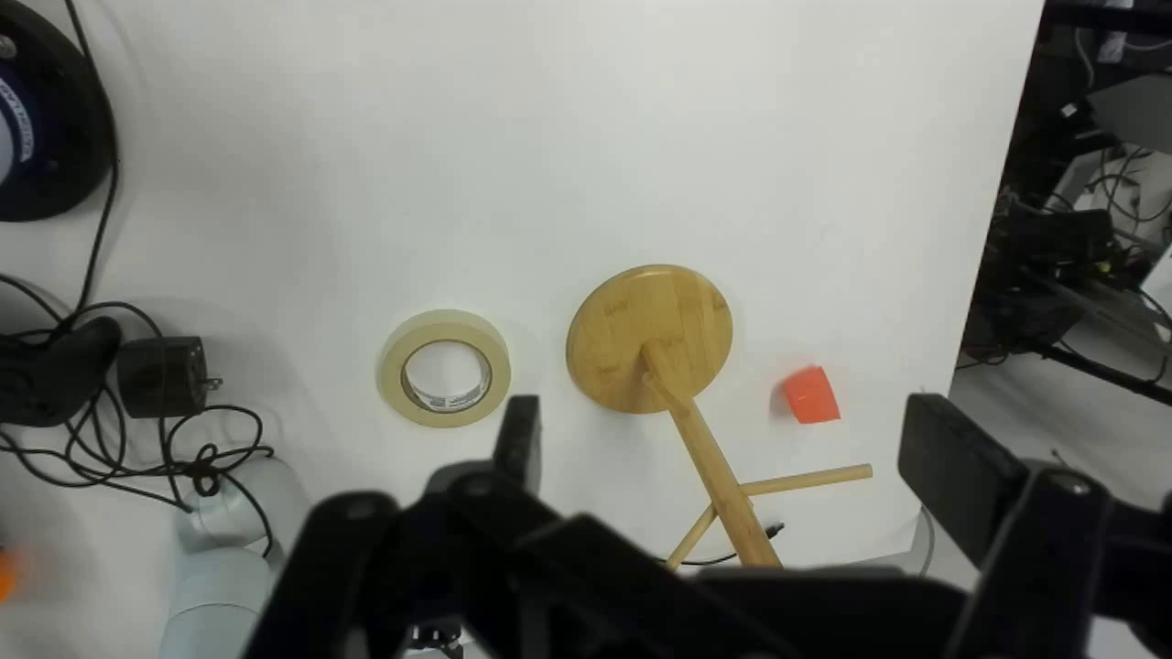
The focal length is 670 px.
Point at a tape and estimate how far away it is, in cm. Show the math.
Location: (437, 326)
Edge pixels: (377, 368), (510, 368)
Span in pixels = 510 − 377 = 133 px
True span ≈ 11.9 cm
Distance = focal length × true span ÷ span in pixels = 670 × 11.9 ÷ 133 = 59.9 cm
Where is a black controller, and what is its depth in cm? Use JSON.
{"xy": [55, 372], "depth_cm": 51.7}
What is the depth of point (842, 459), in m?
0.788
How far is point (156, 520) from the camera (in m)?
0.660
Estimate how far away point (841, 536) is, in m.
0.862
